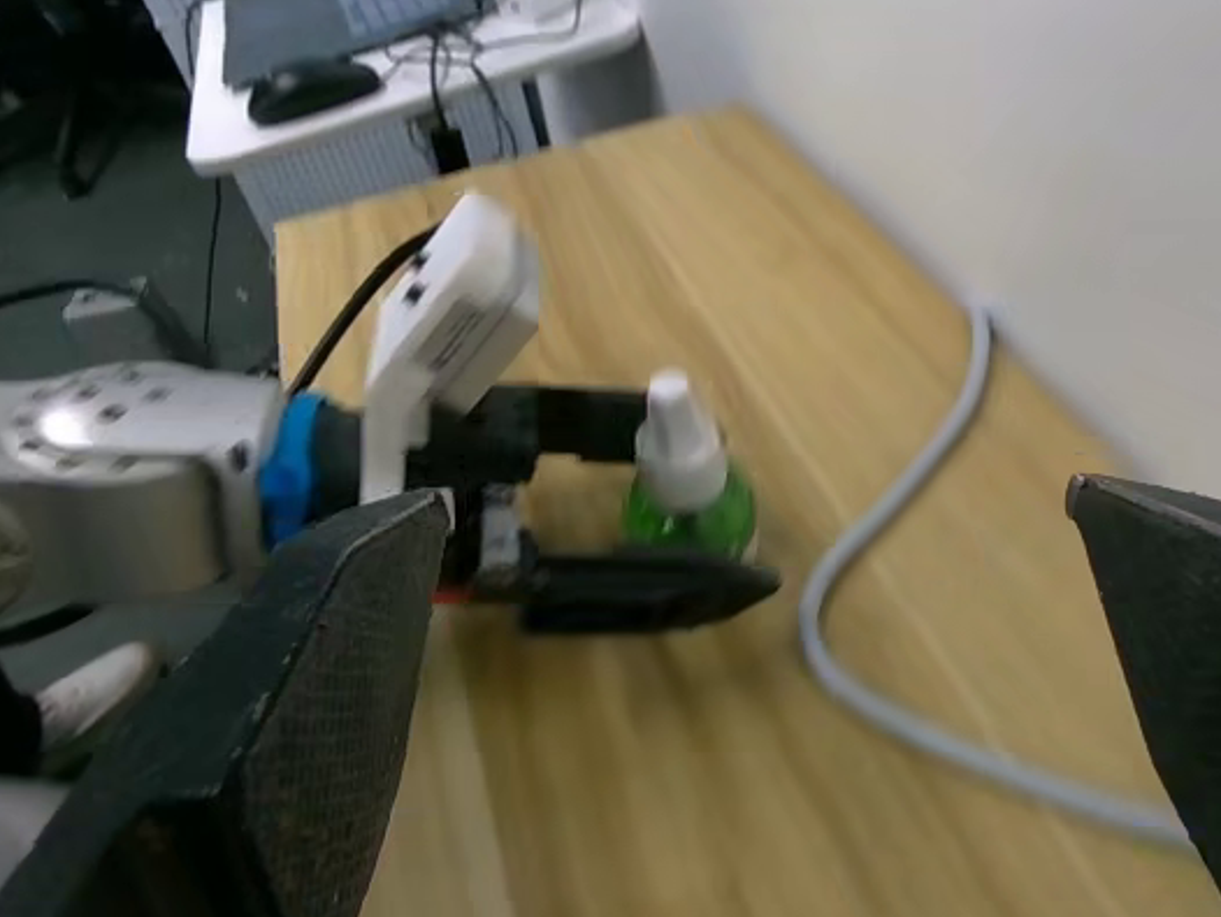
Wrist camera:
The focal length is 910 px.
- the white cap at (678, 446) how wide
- approximately 26 mm
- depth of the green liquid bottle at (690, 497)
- approximately 291 mm
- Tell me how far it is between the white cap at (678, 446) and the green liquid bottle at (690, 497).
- approximately 19 mm
